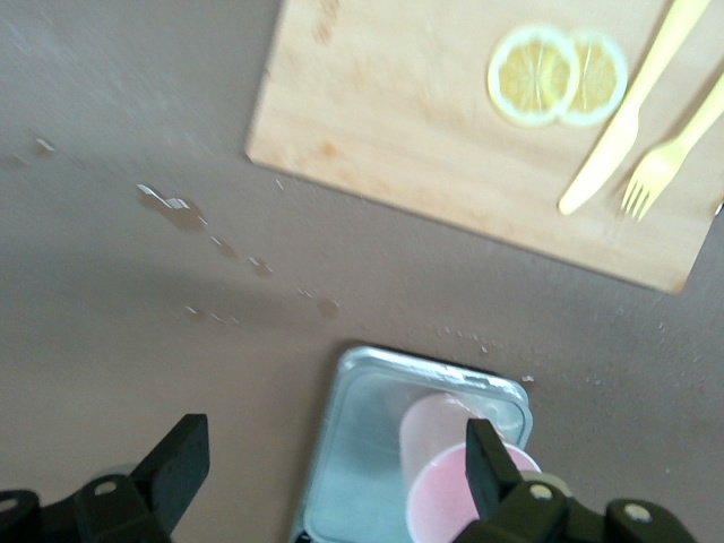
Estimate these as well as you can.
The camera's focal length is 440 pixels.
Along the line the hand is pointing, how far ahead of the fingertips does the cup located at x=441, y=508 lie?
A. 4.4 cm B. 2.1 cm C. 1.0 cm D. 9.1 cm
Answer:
A.
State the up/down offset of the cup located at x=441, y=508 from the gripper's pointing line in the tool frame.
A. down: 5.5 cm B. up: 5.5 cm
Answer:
A.
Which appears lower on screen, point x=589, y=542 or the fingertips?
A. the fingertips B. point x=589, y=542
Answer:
B.
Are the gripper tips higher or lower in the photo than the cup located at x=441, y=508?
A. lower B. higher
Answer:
B.
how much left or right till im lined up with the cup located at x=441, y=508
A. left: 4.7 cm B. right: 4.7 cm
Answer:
B.
